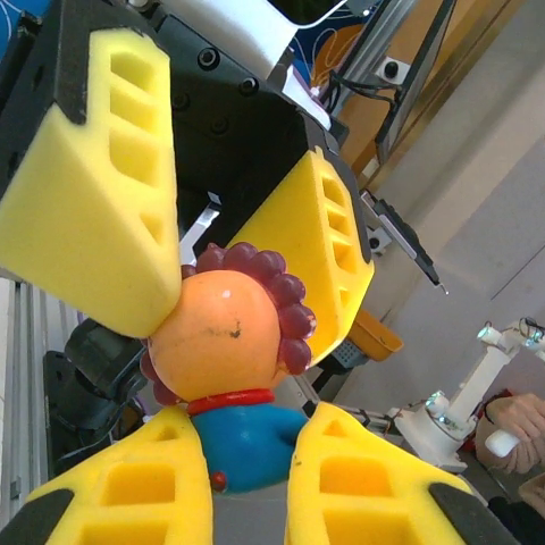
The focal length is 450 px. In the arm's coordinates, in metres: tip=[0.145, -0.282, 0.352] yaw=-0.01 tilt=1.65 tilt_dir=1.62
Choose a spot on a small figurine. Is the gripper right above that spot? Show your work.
Small figurine: pixel (221, 335)
Going straight down, the gripper lands at: (251, 438)
Gap right in the picture: about -0.019 m
Gap up in the picture: about -0.005 m, ignoring height (the point only appears above the landing spot because of the viewpoint)
Picture right, in the arm's axes = (cos(yaw), sin(yaw)) = (cos(-0.01), sin(-0.01)) = (1.000, -0.010)
Picture up, in the arm's axes = (-sin(yaw), cos(yaw)) = (0.010, 1.000)
Move = gap right * picture right + gap up * picture up = -0.019 * (1.000, -0.010) + (-0.005) * (0.010, 1.000) = (-0.019, -0.005) m
Target = tip + move = (0.145, -0.282) + (-0.019, -0.005) = (0.126, -0.287) m
Length of the move = sqrt((-0.019)^2 + (-0.005)^2) = 0.01965 m
Lined up (within 0.02 m)? 0.01965 < 0.02, so yes
